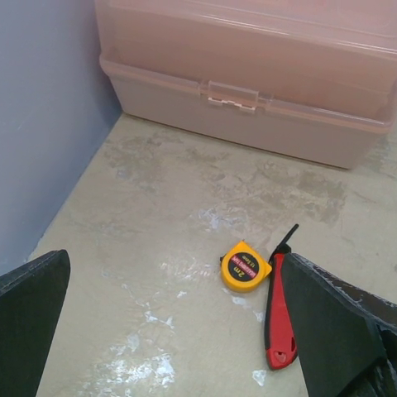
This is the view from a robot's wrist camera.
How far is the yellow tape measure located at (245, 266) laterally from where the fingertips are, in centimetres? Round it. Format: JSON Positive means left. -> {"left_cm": -8}
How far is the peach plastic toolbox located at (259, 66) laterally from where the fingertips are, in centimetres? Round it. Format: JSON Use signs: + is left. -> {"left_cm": -9}
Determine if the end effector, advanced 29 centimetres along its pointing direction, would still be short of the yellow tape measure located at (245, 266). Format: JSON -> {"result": false}
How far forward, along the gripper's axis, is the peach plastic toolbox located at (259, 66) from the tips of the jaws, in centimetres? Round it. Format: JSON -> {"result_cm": 35}
